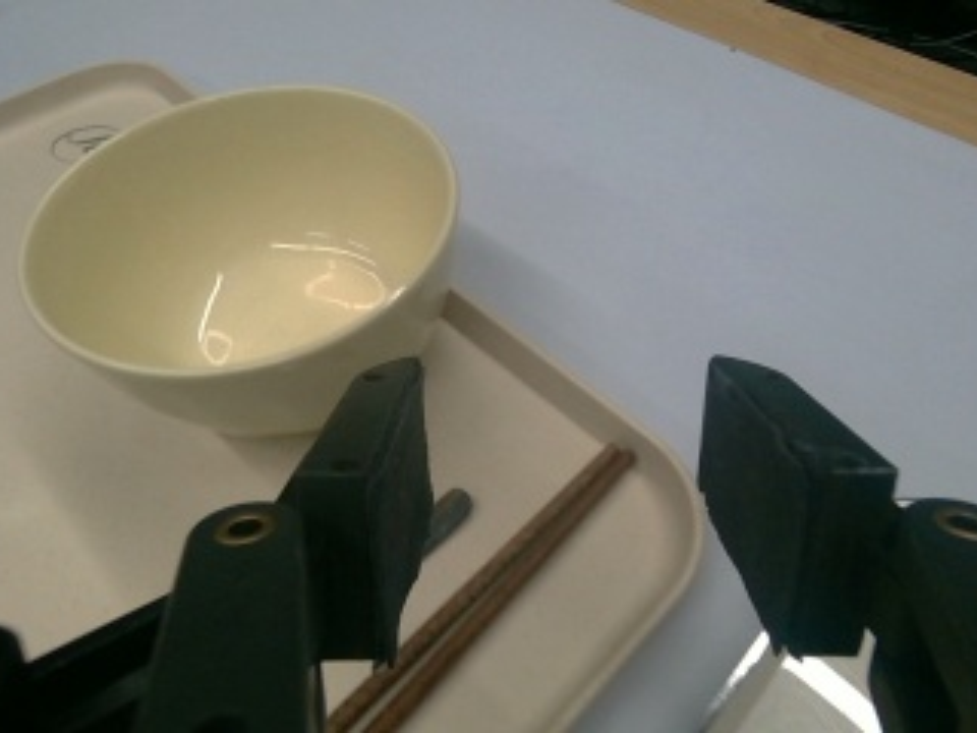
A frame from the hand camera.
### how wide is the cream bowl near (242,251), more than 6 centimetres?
Yes

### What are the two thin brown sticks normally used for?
Picking up and eating food.

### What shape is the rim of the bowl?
The rim of the bowl is round.

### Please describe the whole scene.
A beige tray sits on a pale blue-grey surface, holding an empty cream bowl, a pair of brown chopsticks and a partly hidden grey object. Dark gripper fingers reach in from the bottom of the view, and part of a shiny, clear-looking item shows in the lower right corner.

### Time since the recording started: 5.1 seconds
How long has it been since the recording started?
It has been 5.1 seconds since the recording started.

